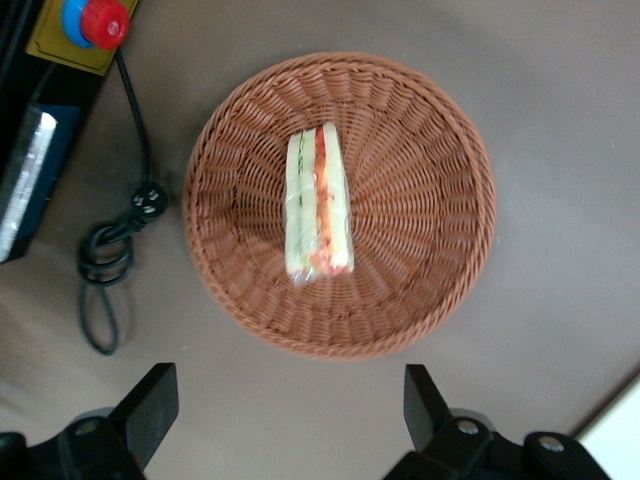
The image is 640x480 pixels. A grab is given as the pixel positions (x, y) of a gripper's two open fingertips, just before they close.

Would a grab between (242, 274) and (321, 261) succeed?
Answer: No

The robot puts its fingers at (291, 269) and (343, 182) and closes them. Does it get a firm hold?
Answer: No

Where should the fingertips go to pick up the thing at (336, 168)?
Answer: [[266, 234], [368, 220]]

